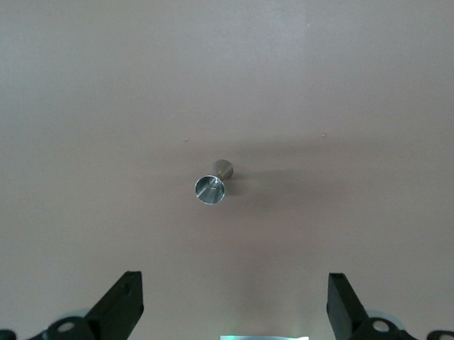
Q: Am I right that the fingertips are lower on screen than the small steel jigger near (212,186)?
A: yes
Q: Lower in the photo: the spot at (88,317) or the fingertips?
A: the spot at (88,317)
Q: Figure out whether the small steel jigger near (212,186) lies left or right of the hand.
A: left
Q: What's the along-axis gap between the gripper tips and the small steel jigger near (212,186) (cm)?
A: 33.2 cm
